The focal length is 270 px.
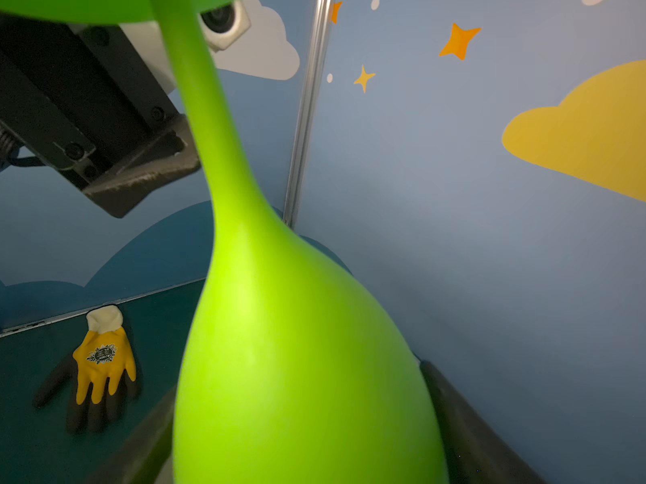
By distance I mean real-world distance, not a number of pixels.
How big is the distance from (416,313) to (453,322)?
0.077 m

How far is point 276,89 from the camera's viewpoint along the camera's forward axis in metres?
0.668

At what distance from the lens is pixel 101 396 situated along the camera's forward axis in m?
0.455

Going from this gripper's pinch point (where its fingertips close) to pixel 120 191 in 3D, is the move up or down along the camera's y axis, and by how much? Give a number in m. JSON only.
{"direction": "up", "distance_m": 0.066}

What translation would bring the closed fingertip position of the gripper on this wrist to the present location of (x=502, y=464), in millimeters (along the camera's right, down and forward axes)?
(45, 0, -35)

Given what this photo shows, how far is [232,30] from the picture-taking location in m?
0.154

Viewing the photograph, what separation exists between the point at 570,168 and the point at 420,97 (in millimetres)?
250

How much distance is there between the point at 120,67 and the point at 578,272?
1.757 feet

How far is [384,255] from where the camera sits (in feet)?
2.115

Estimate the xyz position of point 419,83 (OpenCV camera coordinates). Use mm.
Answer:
(177, -275, 498)

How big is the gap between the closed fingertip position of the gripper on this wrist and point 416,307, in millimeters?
556

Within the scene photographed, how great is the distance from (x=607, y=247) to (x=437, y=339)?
30.6 centimetres

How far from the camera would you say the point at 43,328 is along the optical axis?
0.540 m

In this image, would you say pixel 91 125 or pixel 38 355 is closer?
pixel 91 125

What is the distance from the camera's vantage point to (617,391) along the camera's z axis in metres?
0.400

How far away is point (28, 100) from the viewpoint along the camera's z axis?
9.9 centimetres

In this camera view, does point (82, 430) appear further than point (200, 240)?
No

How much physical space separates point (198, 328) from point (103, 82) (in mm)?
126

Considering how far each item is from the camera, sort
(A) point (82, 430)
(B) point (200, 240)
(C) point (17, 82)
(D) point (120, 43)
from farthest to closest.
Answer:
1. (B) point (200, 240)
2. (A) point (82, 430)
3. (D) point (120, 43)
4. (C) point (17, 82)

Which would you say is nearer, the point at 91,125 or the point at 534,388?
the point at 91,125

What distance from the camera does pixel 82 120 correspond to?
114 mm

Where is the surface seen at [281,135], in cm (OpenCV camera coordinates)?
(-11.9, -28.2, 73.8)

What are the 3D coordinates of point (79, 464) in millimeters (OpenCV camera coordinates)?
(-362, 308, 404)

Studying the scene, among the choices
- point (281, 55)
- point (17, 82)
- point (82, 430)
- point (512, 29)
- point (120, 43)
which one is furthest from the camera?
point (281, 55)

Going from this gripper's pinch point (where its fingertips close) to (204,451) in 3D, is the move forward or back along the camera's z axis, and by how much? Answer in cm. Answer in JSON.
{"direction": "back", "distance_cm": 3.8}

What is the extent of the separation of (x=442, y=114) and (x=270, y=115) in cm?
42.0

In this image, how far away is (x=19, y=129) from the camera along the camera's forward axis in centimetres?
10.1
